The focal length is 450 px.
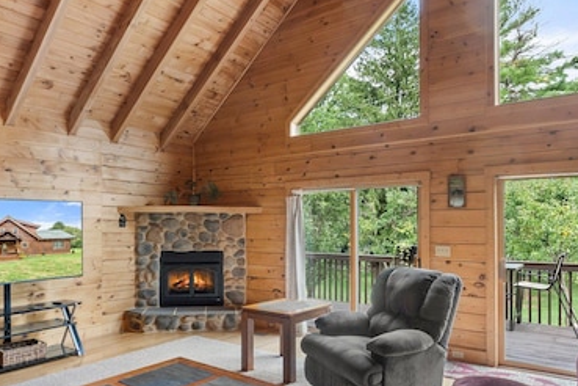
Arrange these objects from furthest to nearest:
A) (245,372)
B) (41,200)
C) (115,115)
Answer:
(115,115) > (41,200) > (245,372)

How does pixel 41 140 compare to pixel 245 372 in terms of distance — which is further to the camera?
pixel 41 140

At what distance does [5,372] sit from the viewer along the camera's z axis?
155 inches

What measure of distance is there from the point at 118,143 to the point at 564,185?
197 inches

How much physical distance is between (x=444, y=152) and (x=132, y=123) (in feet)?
12.6

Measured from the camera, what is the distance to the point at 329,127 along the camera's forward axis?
5606 mm

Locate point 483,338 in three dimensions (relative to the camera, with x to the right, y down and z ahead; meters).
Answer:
(1.90, 1.44, 4.35)

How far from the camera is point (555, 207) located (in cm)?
443

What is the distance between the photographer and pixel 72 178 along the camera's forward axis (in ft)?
17.1

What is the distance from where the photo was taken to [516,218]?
14.8ft

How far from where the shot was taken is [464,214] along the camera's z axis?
455cm

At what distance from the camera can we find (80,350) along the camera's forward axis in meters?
4.52

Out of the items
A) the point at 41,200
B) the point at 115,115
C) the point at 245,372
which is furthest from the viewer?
the point at 115,115

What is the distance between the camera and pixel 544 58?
174 inches

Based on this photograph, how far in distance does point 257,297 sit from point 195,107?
271cm

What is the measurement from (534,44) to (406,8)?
139 cm

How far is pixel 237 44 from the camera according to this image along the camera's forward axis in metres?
5.62

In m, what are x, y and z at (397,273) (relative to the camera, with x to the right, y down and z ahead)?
(0.92, 0.71, 3.83)

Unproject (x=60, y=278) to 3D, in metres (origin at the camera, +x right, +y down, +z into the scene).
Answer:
(-2.56, 0.96, 4.79)

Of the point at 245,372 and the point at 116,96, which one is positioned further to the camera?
the point at 116,96

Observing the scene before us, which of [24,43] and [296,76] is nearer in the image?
[24,43]

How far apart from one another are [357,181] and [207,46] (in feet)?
7.88

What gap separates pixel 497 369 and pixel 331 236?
7.76 feet
